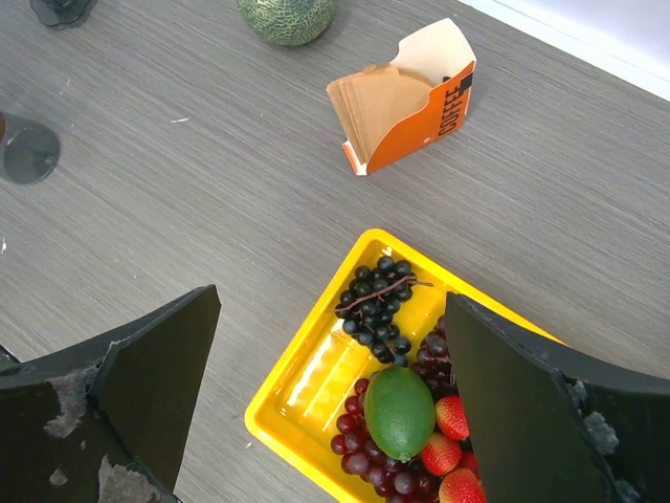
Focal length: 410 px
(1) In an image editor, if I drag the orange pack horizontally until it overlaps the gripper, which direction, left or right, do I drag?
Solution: left
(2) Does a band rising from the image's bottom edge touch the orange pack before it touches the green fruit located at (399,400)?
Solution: no
